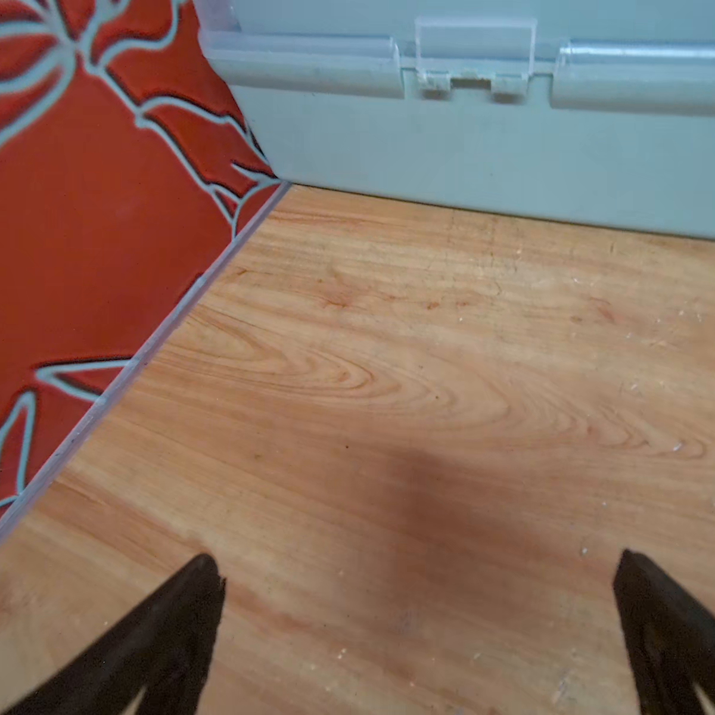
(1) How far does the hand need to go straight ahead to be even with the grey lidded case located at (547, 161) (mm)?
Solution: The grey lidded case located at (547, 161): 224 millimeters.
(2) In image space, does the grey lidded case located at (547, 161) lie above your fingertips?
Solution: Yes.
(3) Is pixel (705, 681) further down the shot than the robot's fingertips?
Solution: Yes.
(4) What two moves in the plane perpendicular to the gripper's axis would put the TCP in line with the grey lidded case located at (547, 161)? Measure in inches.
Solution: Go 4 inches right and 3 inches up.
